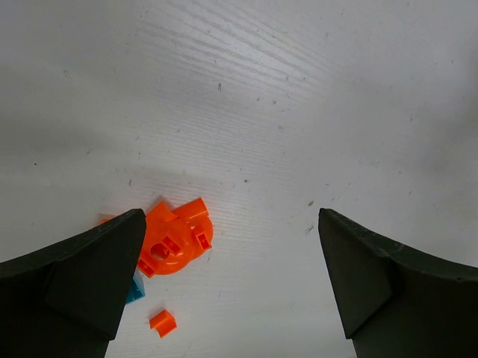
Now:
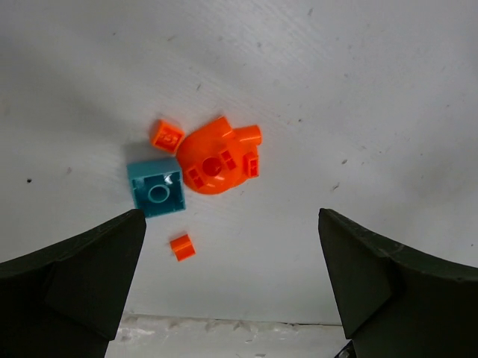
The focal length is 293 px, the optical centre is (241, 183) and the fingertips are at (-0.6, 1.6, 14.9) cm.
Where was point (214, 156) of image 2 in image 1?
[159, 242]
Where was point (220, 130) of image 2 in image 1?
[161, 216]
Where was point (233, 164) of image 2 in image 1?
[177, 247]
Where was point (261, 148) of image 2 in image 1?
[211, 217]
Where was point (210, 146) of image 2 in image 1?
[154, 233]
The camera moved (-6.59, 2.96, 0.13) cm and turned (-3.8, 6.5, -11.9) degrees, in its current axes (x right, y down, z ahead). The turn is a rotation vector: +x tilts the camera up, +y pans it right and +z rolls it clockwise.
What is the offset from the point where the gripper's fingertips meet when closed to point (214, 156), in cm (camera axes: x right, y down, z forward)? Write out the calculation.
In image 1: (159, 242)
Lens distortion: small
Without the rotation = (159, 242) rotated by (3.8, -6.5, 11.9) degrees = (114, 202)
Parallax in x = 114 - 214 = -100 px
Pixels from centre = 114 - 241 = -127 px
Depth = (focal length × move right - pixels from centre × move ahead) / parallax = (293 × (-6.59) - (-127) × 0.13) / (-100) = (-1930.87 - (-16.51)) / (-100) = -1914.36 / (-100) = 19.1 cm
Right of the camera = (x - centre x) × depth / focal length = (214 - 241) × 19.1 / 293 = -1.8 cm
Down from the camera = (y - centre y) × depth / focal length = (156 - 183) × 19.1 / 293 = -1.8 cm
Offset = (right, down, depth) - fingertips = (-1.8, -1.8, 19.1) - (-0.6, 1.6, 14.9) = (-1.2, -3.4, 4.2) cm
Between the fingers? no
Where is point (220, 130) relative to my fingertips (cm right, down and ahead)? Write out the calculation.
In image 1: (161, 216)
Lens distortion: small
Without the rotation = (161, 216) rotated by (3.8, -6.5, 11.9) degrees = (121, 176)
Parallax in x = 121 - 220 = -99 px
Pixels from centre = 121 - 241 = -120 px
Depth = (focal length × move right - pixels from centre × move ahead) / parallax = (293 × (-6.59) - (-120) × 0.13) / (-99) = (-1930.87 - (-15.6)) / (-99) = -1915.27 / (-99) = 19.3 cm
Right of the camera = (x - centre x) × depth / focal length = (220 - 241) × 19.3 / 293 = -1.4 cm
Down from the camera = (y - centre y) × depth / focal length = (130 - 183) × 19.3 / 293 = -3.5 cm
Offset = (right, down, depth) - fingertips = (-1.4, -3.5, 19.3) - (-0.6, 1.6, 14.9) = (-0.8, -5.1, 4.4) cm
Between the fingers? no
